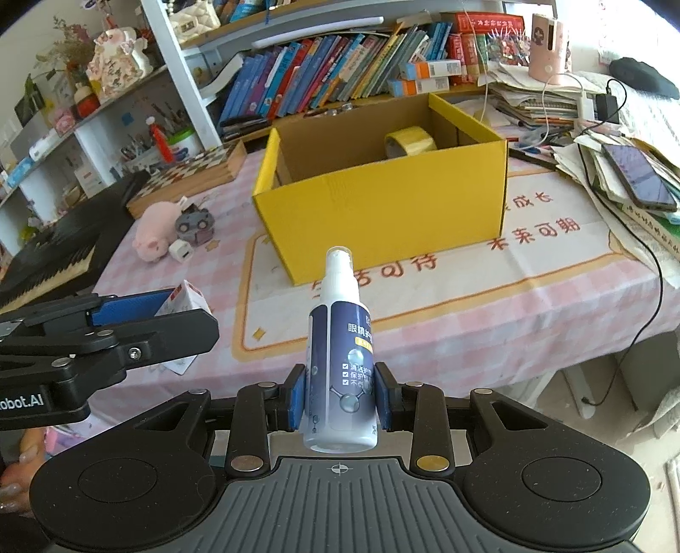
Checking: how far is the small white cube at (182,251) from my camera right now in centimeters? Use a full sentence.

The small white cube at (182,251) is at a depth of 43 centimeters.

Distance to the spot at (314,28) exceeds distance to the yellow box at (383,213) by how much in centimeters? Use a full sentence.

Depth-wise, the spot at (314,28) exceeds the yellow box at (383,213) by 25 centimeters.

How far is the spray bottle at (340,362) from where the picture was taken in centimeters? Use a full sentence.

The z-distance from the camera to the spray bottle at (340,362) is 13 centimeters.

the table at (553,306) or the pig toy at (155,236) nearer to camera
Use a full sentence.

Of the pig toy at (155,236) and the table at (553,306), the one nearer the lens is the table.

Tell me by how much the spot at (465,252) is farther from the camera than the spot at (86,356). In centimeters, please. Use a full sentence.

From the viewpoint, the spot at (465,252) is farther than the spot at (86,356) by approximately 24 centimeters.

